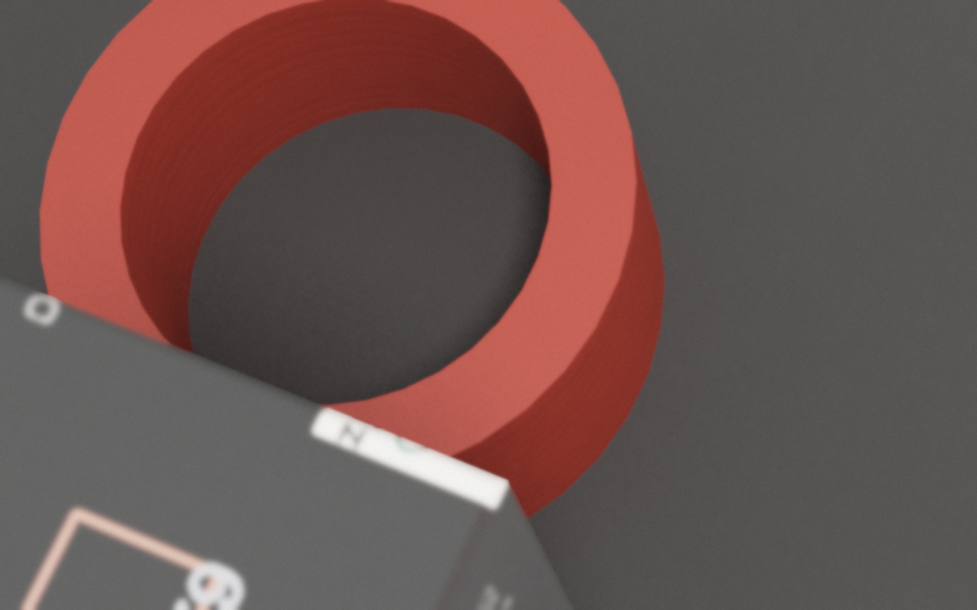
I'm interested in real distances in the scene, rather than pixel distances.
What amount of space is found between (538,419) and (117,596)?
259mm

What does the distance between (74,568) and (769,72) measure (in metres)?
0.332

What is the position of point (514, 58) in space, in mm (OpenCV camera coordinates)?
(4, -43, 523)

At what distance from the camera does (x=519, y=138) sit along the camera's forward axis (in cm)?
56.4

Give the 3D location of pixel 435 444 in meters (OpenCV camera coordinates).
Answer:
(-0.009, 0.023, 0.501)

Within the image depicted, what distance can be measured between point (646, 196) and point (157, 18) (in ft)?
0.304

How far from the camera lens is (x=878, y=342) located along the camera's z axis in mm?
545

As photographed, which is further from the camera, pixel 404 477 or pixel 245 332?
pixel 245 332

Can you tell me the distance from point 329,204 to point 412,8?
0.055 m

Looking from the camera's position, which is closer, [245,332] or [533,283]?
[533,283]

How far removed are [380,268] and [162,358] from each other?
1.008 ft

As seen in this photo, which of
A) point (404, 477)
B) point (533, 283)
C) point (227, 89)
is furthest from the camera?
point (227, 89)

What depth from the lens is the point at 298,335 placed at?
1.849 feet

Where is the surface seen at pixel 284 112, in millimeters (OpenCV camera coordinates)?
(-38, -36, 568)

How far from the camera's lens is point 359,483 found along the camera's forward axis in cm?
25.2

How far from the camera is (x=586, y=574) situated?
539 millimetres

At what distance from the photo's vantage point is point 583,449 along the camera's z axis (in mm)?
536

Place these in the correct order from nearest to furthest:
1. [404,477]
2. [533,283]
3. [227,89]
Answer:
[404,477] → [533,283] → [227,89]

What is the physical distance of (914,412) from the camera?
54.0cm

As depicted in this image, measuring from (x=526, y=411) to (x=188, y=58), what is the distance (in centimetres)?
9.1

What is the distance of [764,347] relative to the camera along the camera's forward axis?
1.799 ft

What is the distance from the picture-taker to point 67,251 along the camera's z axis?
0.524 metres
